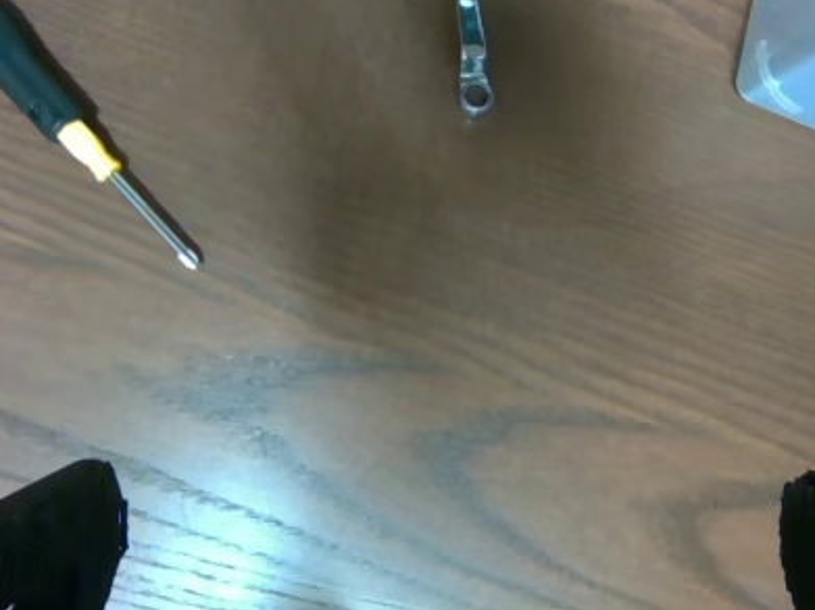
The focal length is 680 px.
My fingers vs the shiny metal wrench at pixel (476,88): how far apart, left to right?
1.0 cm to the right.
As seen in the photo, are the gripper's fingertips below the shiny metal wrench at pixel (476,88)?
Yes.
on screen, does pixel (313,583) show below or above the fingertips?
Below.
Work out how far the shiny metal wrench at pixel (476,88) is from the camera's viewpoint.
30.2 cm.
